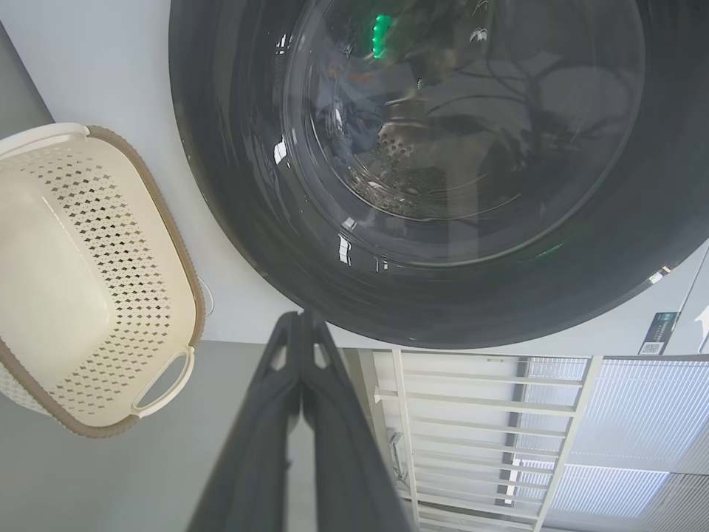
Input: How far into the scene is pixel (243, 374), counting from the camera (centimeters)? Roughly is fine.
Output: Approx. 74 cm.
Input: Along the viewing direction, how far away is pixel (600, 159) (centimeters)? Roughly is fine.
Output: Approx. 31 cm.
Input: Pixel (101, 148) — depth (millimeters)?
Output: Approx. 319 mm.
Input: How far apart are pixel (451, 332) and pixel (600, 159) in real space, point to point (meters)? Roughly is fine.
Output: Approx. 0.21 m.
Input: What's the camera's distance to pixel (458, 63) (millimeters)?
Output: Approx. 308 mm.
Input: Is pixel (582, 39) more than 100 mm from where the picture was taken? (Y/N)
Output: Y.
